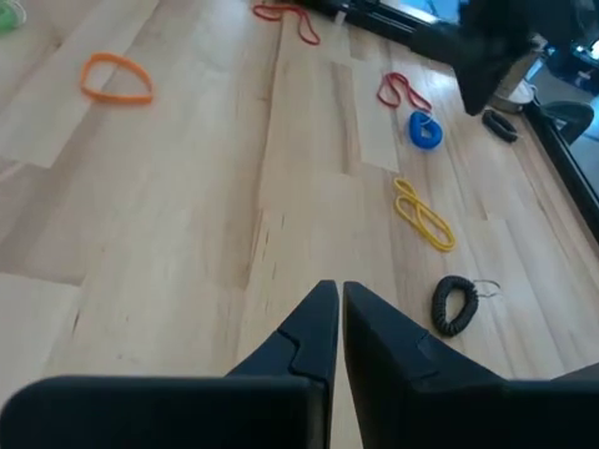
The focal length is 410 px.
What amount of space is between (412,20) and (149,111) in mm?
473

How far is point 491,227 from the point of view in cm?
39.0

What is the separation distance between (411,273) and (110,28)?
1.160 ft

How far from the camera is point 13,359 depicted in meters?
0.192

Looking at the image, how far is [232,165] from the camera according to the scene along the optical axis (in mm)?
323

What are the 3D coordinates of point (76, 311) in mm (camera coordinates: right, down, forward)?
(-118, 46, 215)

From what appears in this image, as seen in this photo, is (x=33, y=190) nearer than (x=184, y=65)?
Yes

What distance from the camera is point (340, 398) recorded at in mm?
232

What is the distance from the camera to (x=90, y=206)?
0.257 metres

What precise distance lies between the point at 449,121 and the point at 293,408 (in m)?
0.523

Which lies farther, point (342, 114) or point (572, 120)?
point (572, 120)

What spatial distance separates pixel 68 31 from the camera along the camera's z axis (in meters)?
0.356

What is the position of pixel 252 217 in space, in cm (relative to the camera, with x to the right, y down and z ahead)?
(-3.4, -0.5, 29.6)

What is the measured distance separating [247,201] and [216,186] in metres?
0.026

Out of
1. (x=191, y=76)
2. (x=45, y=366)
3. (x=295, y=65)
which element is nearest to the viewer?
(x=45, y=366)

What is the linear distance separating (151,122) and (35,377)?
7.90 inches

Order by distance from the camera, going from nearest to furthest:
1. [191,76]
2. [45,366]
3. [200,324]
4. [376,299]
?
[376,299], [45,366], [200,324], [191,76]

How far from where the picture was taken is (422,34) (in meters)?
0.322

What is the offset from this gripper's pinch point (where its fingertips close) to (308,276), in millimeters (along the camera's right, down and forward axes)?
(-6, 17, 171)

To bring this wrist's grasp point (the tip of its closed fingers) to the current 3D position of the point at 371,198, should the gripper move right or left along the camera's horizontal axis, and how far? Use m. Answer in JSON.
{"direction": "right", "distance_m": 0.051}

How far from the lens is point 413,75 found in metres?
0.551

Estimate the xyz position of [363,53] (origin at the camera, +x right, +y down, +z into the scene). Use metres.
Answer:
(0.087, -0.230, 0.538)

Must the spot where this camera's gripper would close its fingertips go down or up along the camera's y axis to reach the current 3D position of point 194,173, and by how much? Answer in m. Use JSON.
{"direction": "up", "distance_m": 0.057}

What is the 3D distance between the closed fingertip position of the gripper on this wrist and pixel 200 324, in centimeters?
14.7

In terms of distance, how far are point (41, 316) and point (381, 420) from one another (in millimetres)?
201

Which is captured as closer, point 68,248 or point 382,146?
point 68,248

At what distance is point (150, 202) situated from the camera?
0.898 ft
